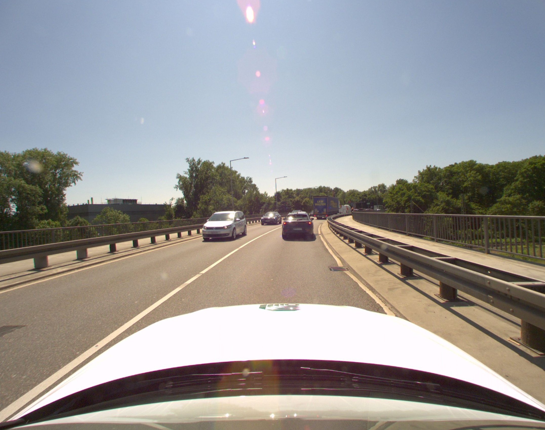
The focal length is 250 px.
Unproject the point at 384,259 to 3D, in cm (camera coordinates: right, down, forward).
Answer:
(290, 112, 634)

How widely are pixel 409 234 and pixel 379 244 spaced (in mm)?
6783

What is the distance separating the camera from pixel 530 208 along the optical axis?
58037mm

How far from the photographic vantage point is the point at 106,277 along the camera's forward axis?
237 inches

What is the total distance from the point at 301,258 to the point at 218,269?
2687 mm

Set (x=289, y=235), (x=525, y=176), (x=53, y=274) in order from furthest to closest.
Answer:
(x=525, y=176), (x=289, y=235), (x=53, y=274)

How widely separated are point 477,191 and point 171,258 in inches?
3837

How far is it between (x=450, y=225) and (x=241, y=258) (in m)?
6.83

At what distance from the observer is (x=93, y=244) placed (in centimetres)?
831

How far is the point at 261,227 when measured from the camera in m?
24.1

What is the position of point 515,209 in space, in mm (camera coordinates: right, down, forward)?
(59724, -1373, 59591)

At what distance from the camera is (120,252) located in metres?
9.47

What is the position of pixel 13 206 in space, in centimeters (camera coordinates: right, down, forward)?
(-7380, -252, 7109)

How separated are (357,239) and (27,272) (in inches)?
357

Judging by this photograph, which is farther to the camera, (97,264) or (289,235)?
(289,235)

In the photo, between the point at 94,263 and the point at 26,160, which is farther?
the point at 26,160

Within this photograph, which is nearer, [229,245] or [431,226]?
[431,226]

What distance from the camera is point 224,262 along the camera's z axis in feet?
24.6

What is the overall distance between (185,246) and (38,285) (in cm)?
620

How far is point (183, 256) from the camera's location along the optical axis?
881cm

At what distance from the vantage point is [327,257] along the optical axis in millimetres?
7876

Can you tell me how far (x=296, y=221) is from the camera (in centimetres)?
1264

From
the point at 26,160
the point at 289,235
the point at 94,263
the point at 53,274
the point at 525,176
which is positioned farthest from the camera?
the point at 26,160
